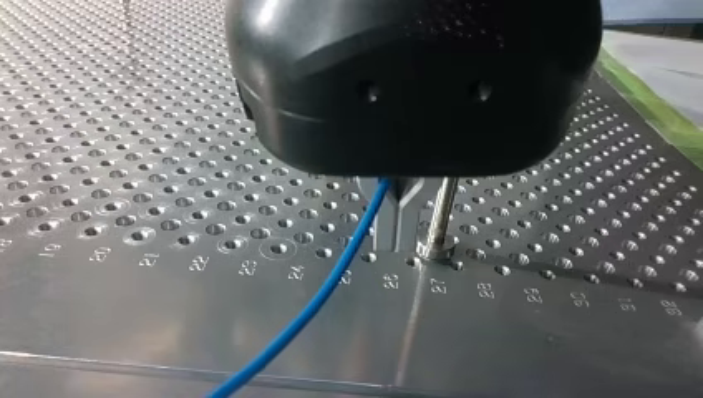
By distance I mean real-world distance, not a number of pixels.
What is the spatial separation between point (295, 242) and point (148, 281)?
0.063 metres

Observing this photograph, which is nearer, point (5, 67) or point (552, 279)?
point (552, 279)

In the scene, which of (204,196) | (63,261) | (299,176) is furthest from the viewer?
(299,176)

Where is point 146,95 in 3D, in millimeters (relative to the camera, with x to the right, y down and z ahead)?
(-147, -83, 352)

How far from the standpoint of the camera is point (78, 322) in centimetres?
17.5

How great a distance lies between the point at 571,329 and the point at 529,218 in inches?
3.15

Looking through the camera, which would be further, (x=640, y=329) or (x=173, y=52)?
(x=173, y=52)

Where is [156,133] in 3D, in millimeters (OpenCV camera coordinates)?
(-120, -49, 304)

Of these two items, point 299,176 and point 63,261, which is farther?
point 299,176

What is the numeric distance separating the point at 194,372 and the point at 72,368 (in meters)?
0.038

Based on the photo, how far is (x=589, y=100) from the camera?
0.441 meters

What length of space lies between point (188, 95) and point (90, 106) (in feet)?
0.214

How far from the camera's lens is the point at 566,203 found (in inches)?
11.15

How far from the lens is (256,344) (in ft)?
0.575

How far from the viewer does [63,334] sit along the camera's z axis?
0.560 feet

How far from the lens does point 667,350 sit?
193mm

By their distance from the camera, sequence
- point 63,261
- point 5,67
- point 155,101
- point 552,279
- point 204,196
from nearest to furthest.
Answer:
point 63,261 < point 552,279 < point 204,196 < point 155,101 < point 5,67

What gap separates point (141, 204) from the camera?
23.9 cm

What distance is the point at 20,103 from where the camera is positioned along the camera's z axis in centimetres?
32.1

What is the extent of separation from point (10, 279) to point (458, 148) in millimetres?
184

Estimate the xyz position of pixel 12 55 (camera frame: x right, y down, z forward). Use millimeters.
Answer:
(-270, -125, 393)

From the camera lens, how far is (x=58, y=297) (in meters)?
0.185
